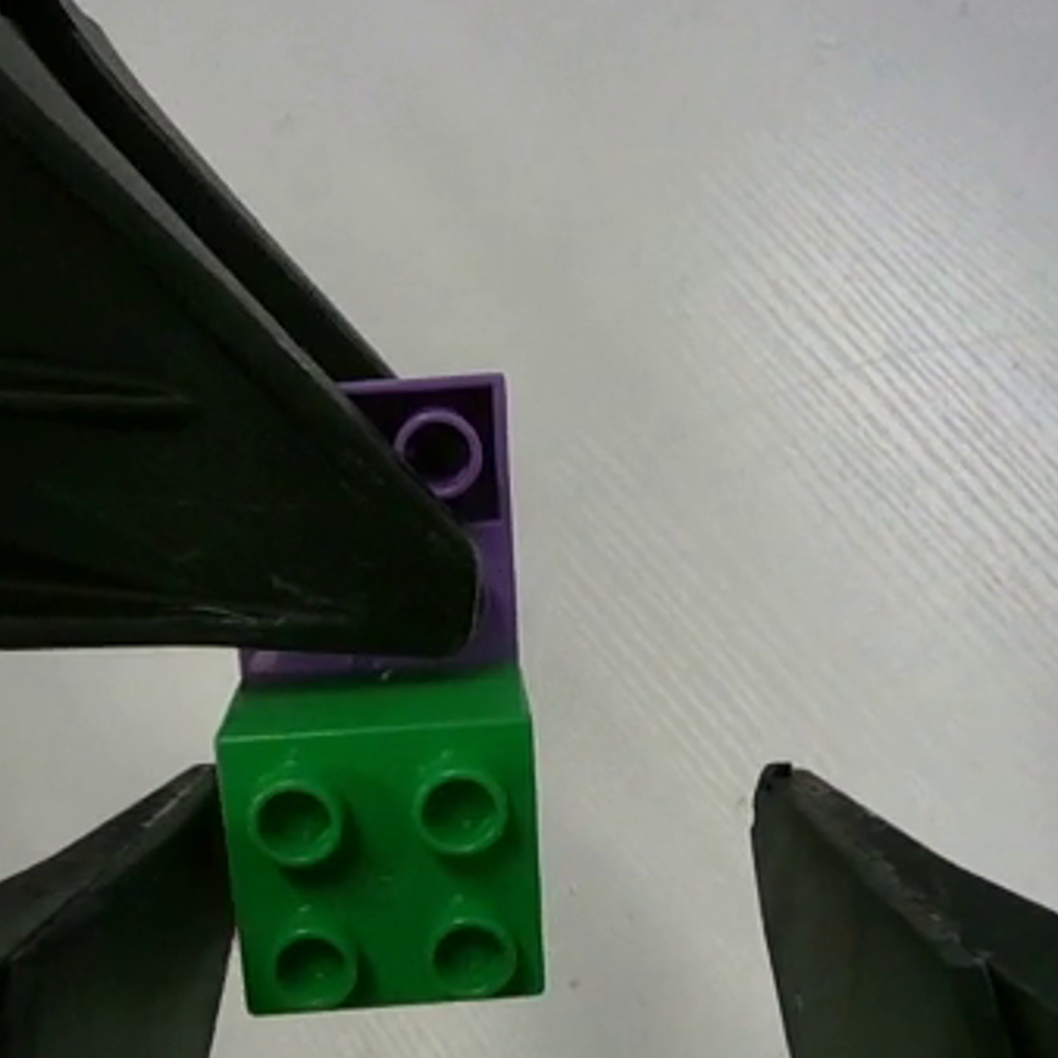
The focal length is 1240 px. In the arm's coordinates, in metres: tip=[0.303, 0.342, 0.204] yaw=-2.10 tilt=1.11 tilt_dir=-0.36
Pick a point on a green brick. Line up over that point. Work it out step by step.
Green brick: pixel (383, 831)
Where the gripper would land: (493, 793)
Offset right in the image ≈ 0.000 m
Offset up in the image ≈ -0.006 m
Image right, in the arm's axes = (cos(yaw), sin(yaw)) = (cos(-2.10), sin(-2.10)) = (-0.505, -0.863)
Image up, in the arm's axes = (-sin(yaw), cos(yaw)) = (0.863, -0.505)
Move = offset right × image right + offset up × image up = 0.000 × (-0.505, -0.863) + (-0.006) × (0.863, -0.505) = (-0.005, 0.003) m
Goal = tip + move = (0.303, 0.342) + (-0.005, 0.003) = (0.298, 0.345) m
Length of the move = √((-0.005)² + 0.003²) = 0.006 m
Already lined up (within 0.02 m)? 0.006 < 0.02, so yes
